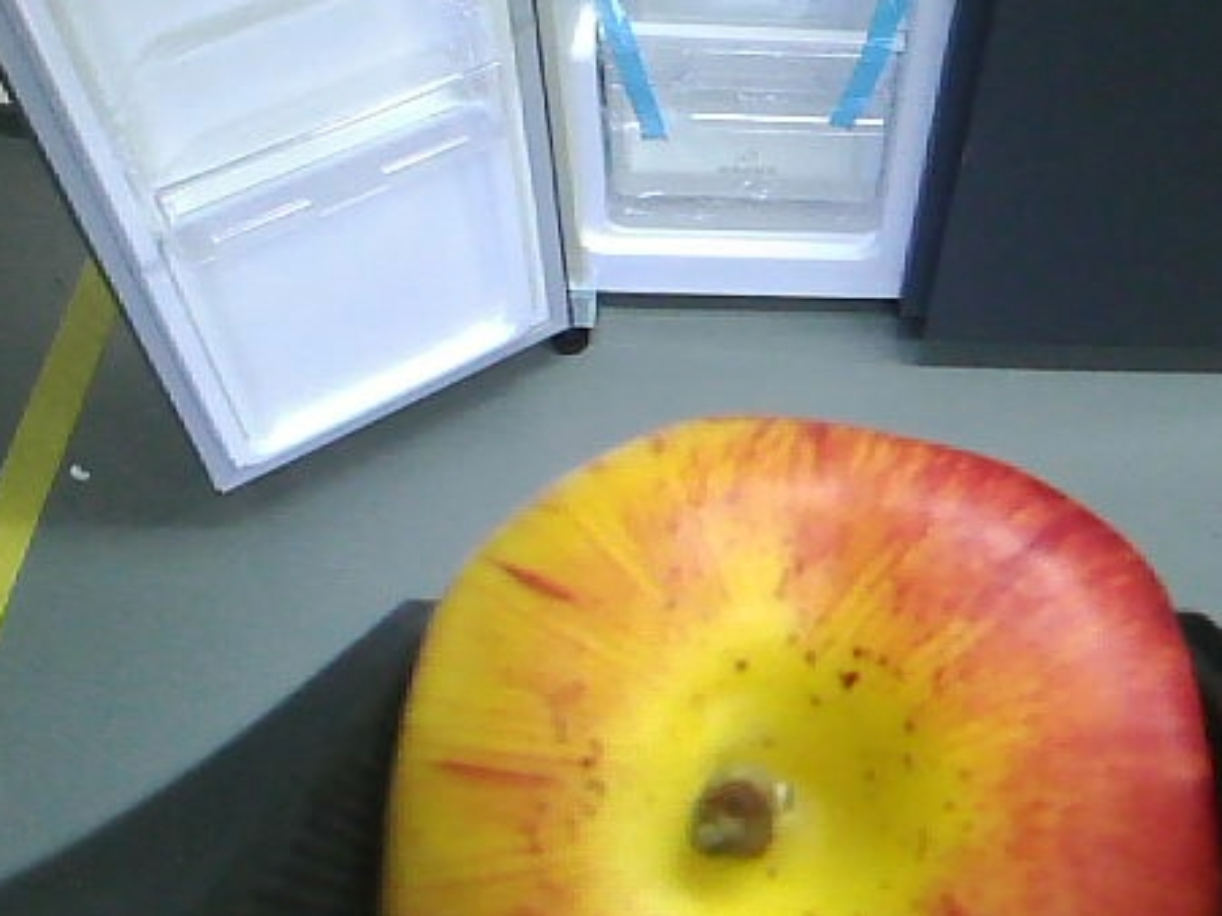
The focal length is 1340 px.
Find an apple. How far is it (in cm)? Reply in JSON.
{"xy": [800, 752], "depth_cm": 9.6}
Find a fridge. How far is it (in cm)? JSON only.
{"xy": [396, 60], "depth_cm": 103.9}
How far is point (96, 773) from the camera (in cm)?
114.8
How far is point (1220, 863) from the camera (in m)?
0.10
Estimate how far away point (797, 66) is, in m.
1.29
